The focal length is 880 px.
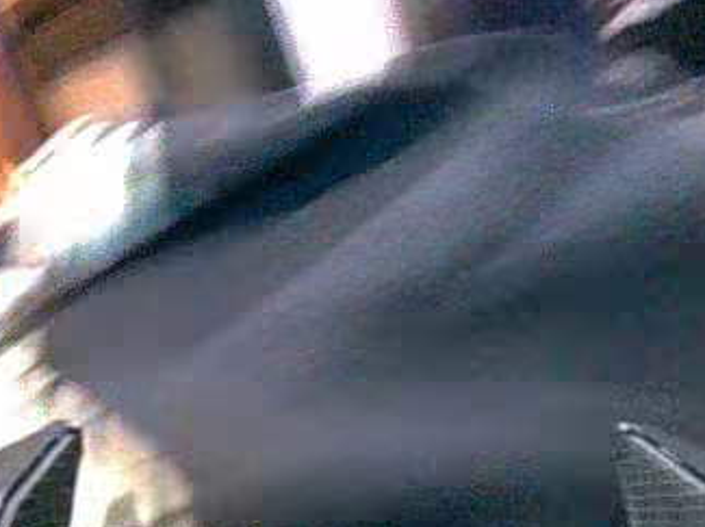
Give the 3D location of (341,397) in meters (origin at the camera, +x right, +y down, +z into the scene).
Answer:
(-0.002, 0.018, 0.118)

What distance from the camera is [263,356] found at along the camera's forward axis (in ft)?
0.413

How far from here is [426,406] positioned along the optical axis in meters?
0.117

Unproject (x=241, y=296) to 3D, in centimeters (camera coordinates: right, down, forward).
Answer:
(-1.8, 0.5, 13.9)

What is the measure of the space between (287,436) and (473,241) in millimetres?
41

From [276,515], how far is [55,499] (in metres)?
0.029

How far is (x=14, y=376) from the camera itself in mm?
143

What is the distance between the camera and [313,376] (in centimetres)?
12.1

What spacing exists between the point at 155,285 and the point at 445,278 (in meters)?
0.050

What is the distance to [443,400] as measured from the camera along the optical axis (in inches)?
4.65

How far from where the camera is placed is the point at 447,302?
12.6 cm

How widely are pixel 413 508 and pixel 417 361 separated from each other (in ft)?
0.072

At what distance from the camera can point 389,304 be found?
12.6 centimetres

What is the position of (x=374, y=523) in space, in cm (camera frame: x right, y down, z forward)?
(0.3, 3.2, 10.7)

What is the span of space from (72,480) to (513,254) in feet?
0.229

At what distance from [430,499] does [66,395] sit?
6.1 cm

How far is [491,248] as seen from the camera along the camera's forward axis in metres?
0.131

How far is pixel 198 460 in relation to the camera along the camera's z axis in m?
0.114
